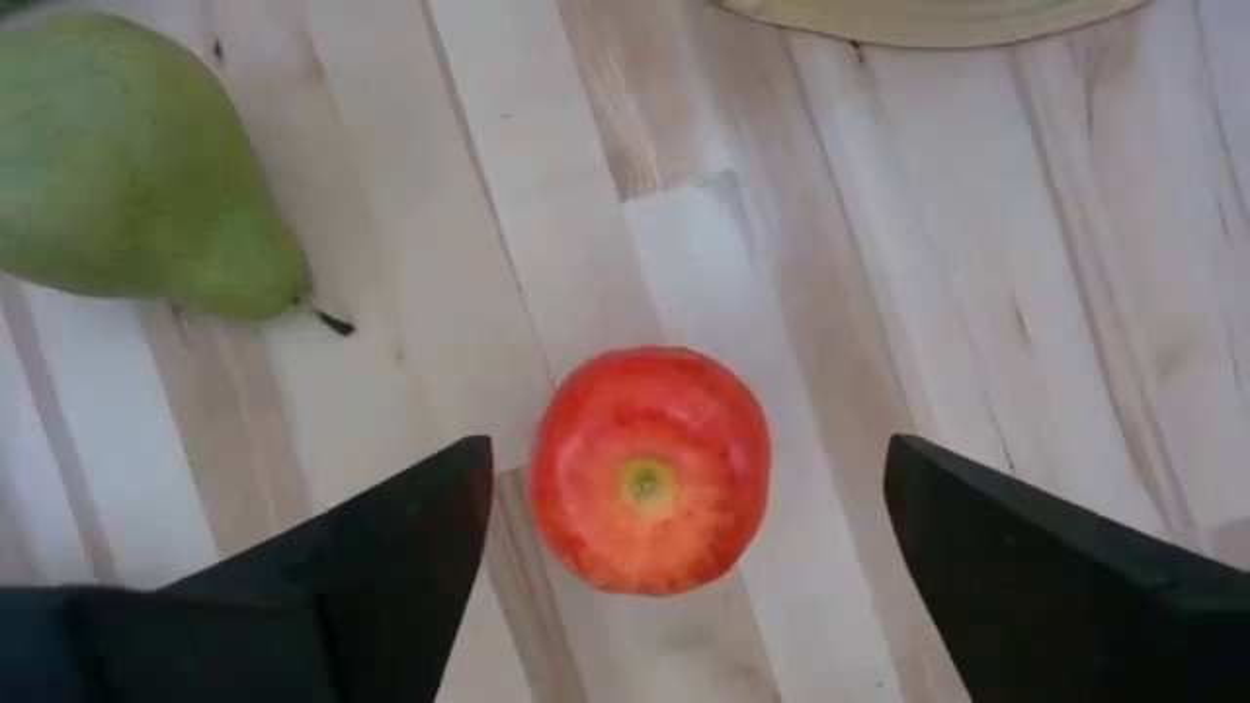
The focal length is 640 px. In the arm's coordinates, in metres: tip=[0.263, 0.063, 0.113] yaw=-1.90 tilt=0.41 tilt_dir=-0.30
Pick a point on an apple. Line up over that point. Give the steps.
Apple: at (649, 467)
Where the gripper would land: (675, 436)
Gap right in the picture ≈ -0.007 m
Gap up in the picture ≈ -0.008 m
Picture right, in the arm's axes = (cos(yaw), sin(yaw)) = (cos(-1.90), sin(-1.90)) = (-0.323, -0.946)
Picture up, in the arm's axes = (-sin(yaw), cos(yaw)) = (0.946, -0.323)
Move = gap right × picture right + gap up × picture up = -0.007 × (-0.323, -0.946) + (-0.008) × (0.946, -0.323) = (-0.005, 0.009) m
New position = tip + move = (0.263, 0.063) + (-0.005, 0.009) = (0.258, 0.072) m
Distance to move = √((-0.005)² + 0.009²) = 0.010 m
Lined up to begin with (within 0.02 m)? 0.010 < 0.02, so yes
